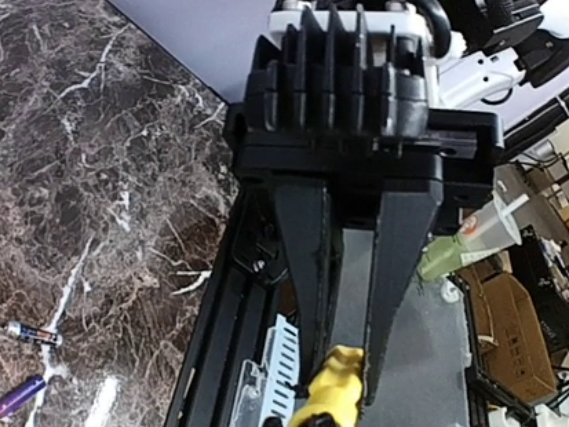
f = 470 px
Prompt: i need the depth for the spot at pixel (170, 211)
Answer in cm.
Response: 46 cm

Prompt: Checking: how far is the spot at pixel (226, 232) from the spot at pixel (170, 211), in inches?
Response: 3 in

